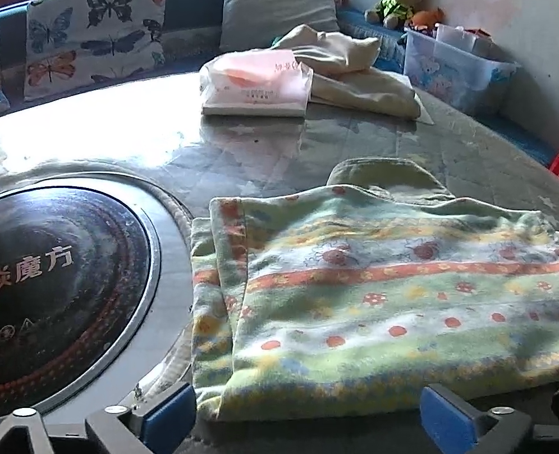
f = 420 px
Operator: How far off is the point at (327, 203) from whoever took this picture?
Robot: 297 mm
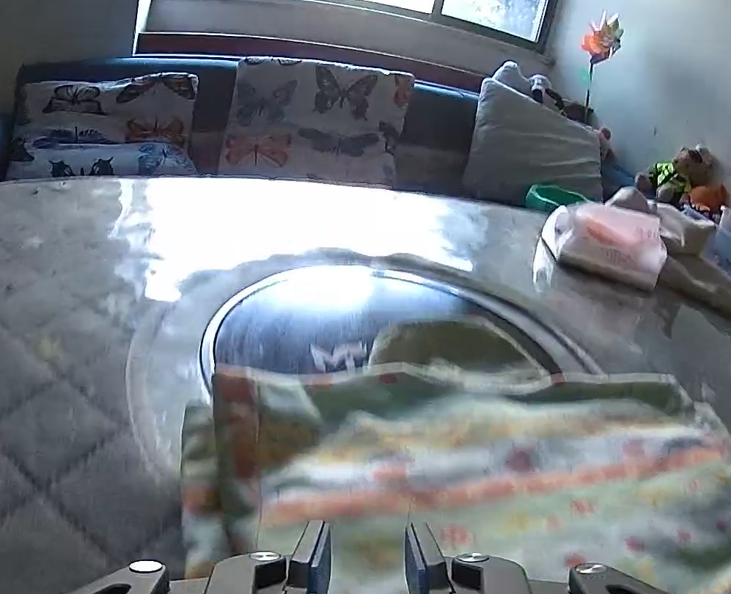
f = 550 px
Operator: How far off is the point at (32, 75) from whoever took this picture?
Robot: 1533 mm
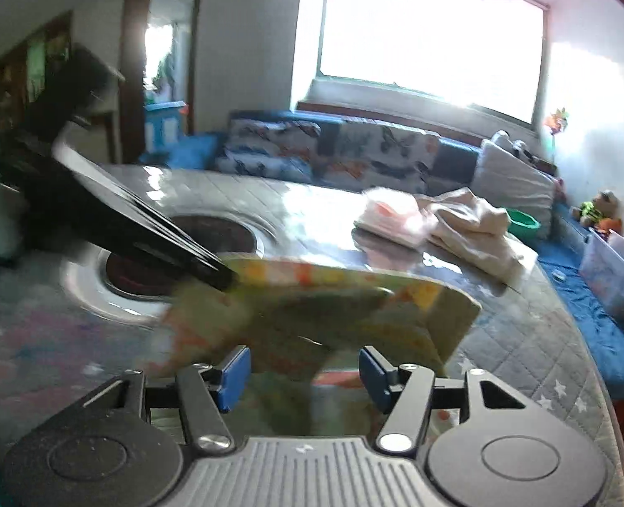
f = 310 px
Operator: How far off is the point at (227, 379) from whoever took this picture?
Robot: 90 mm
